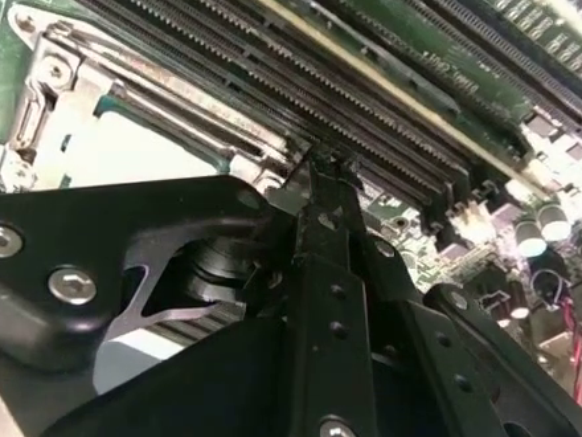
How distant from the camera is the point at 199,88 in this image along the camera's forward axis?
146 millimetres

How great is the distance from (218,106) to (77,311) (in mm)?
94

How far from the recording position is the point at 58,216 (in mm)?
80

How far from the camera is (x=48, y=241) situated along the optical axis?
0.245 ft

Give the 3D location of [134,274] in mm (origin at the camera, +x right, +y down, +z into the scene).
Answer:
(-28, 10, 93)

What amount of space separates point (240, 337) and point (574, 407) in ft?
0.205

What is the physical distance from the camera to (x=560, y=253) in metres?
0.176

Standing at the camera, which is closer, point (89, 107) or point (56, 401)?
point (56, 401)

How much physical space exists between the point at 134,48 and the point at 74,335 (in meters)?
0.096

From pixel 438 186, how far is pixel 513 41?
0.049 meters

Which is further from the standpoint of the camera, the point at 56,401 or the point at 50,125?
the point at 50,125

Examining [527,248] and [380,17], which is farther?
[527,248]

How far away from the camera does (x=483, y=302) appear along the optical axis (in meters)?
0.183

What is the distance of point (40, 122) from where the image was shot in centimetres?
15.5

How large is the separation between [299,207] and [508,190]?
0.060 metres

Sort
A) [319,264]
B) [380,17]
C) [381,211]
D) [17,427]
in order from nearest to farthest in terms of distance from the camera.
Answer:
[17,427], [319,264], [380,17], [381,211]

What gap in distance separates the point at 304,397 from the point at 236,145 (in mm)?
102

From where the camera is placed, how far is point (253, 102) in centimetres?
14.6

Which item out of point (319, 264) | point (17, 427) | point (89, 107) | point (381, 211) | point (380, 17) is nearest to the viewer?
point (17, 427)

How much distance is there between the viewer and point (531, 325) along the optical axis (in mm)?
192

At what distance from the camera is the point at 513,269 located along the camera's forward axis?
183 millimetres

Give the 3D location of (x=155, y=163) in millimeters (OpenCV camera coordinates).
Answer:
(-41, -17, 159)

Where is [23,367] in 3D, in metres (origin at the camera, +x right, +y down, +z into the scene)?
(-0.035, 0.019, 0.068)
